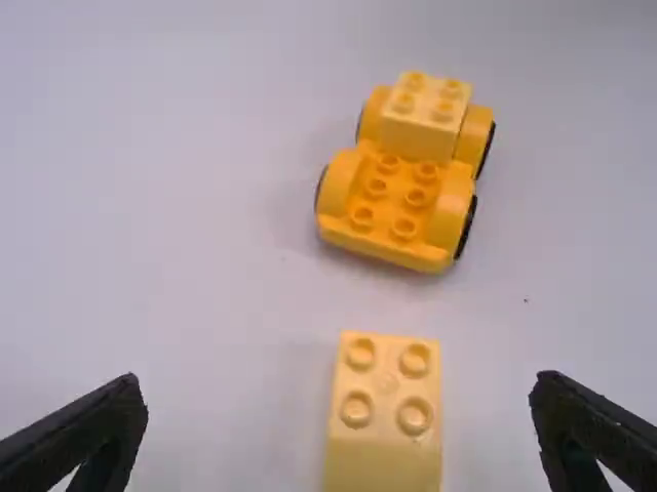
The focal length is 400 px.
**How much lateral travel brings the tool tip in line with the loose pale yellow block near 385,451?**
About 0.5 in right.

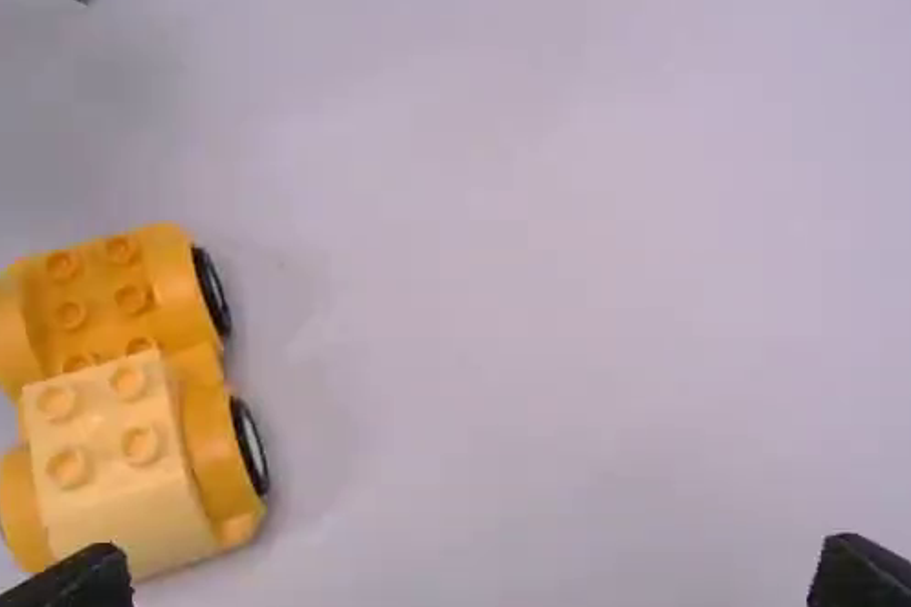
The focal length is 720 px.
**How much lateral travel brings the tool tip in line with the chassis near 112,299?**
About 3.9 in left.

